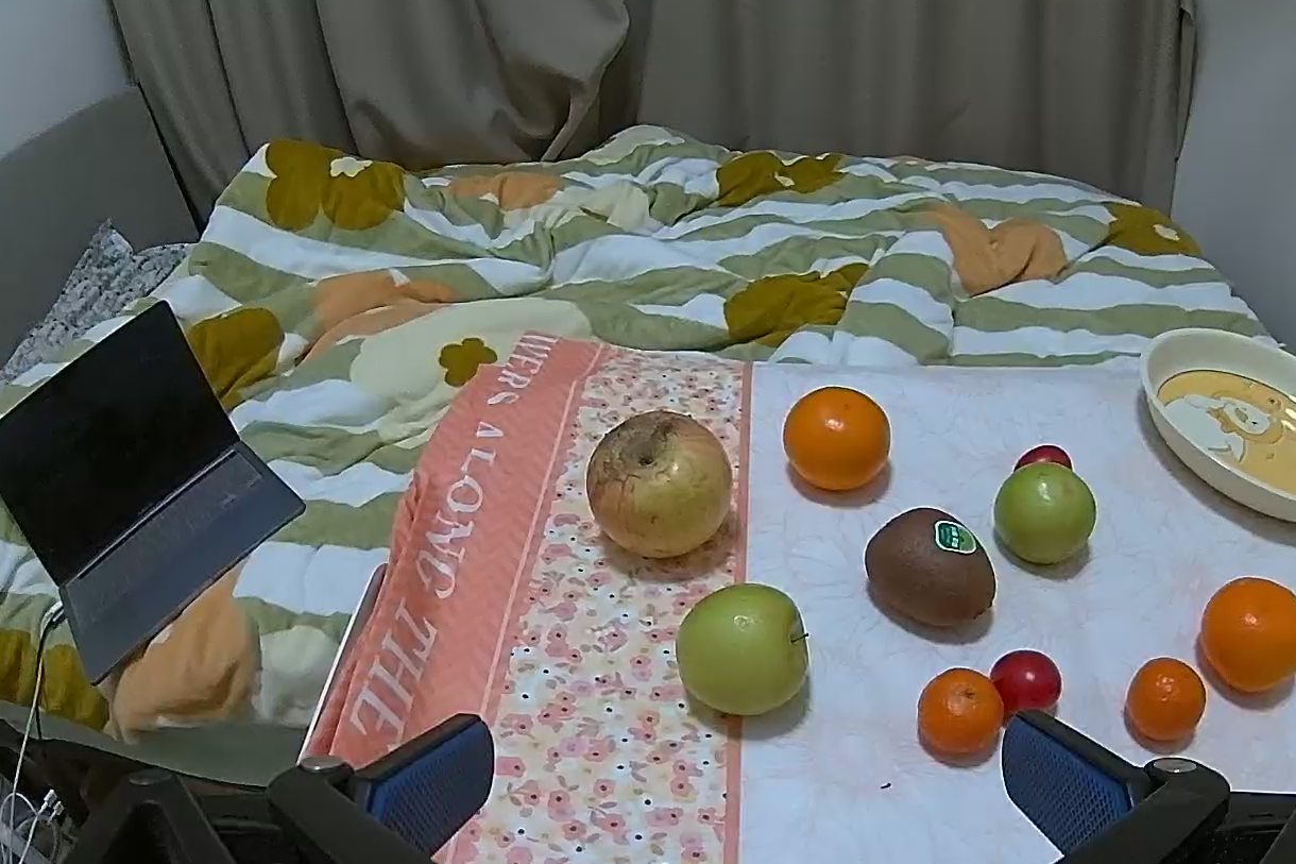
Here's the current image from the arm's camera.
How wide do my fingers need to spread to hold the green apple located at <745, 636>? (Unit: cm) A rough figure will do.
5 centimeters
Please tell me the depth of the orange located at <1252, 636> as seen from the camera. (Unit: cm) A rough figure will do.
32 centimeters
